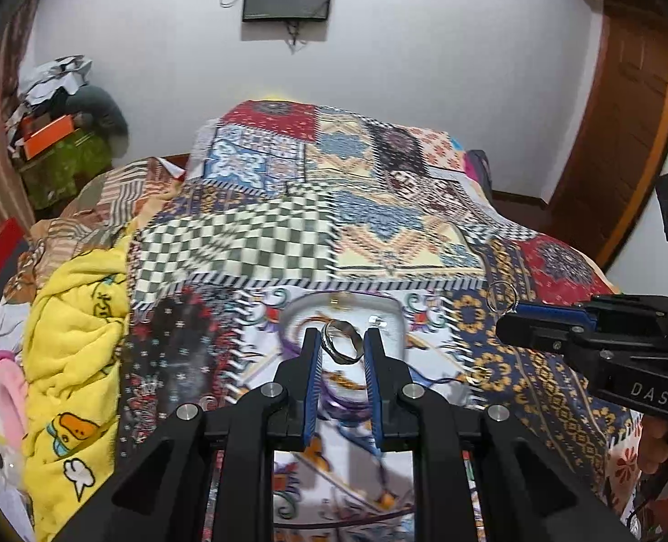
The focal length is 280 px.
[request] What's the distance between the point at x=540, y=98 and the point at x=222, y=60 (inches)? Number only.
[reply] 76.5
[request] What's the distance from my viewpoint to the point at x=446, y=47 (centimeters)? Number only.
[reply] 103.6
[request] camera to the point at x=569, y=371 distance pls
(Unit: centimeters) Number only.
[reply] 20.7
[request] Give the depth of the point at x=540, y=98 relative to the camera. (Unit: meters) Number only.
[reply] 1.199
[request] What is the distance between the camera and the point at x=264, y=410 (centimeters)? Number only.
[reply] 7.1
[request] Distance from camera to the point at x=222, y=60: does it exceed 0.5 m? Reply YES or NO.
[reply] YES.
